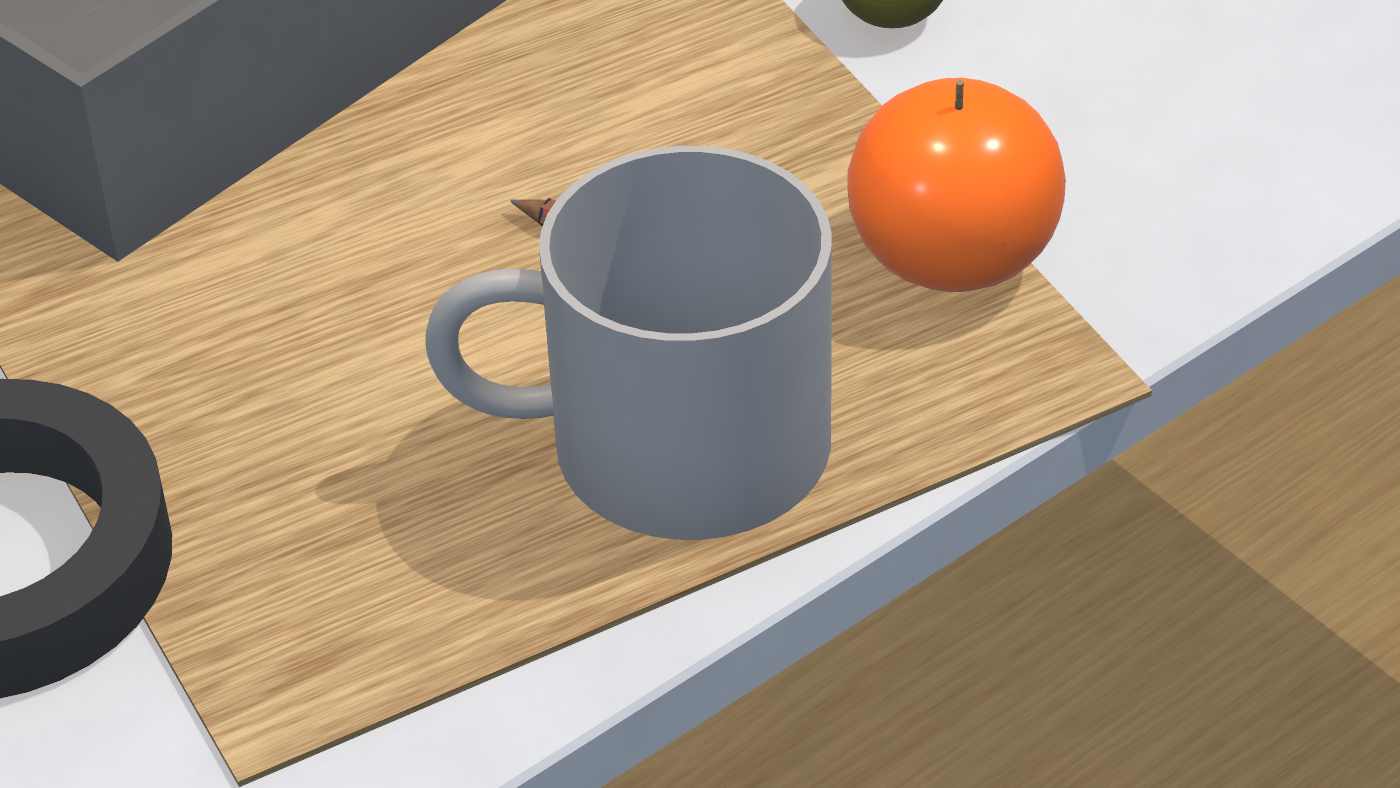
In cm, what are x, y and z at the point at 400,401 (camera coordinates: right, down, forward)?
(-9.5, 0.2, 101.0)

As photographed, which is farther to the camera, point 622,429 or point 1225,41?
point 1225,41

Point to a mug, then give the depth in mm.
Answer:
(672, 396), 921 mm

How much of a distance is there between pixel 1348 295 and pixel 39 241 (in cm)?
44.0

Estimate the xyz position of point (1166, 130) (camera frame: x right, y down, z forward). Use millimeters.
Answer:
(161, -91, 1099)

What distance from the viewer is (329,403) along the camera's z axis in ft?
3.315

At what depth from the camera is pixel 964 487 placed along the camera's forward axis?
0.980 metres

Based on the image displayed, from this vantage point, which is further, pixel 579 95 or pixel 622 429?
pixel 579 95

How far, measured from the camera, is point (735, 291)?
100.1 cm

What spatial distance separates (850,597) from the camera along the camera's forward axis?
96.5cm

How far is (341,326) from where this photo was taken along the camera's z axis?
1036 mm

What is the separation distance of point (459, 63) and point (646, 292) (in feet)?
0.559

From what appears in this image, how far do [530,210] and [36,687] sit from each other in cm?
24.3

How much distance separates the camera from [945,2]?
1.153 m

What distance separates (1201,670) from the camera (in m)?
1.922

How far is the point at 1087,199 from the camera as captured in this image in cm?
107.4

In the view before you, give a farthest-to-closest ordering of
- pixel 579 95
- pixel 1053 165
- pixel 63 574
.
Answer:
pixel 579 95 → pixel 1053 165 → pixel 63 574

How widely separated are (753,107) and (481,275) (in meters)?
0.198
